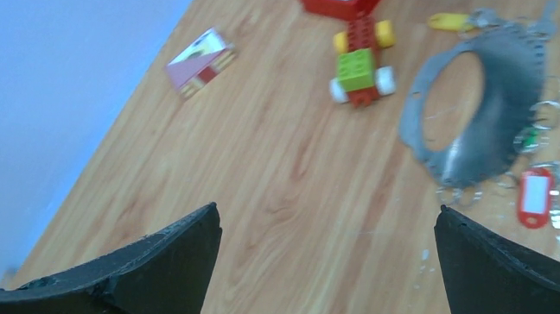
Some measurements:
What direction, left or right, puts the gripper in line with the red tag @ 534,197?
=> right
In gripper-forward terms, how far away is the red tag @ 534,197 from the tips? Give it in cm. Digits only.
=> 8.6
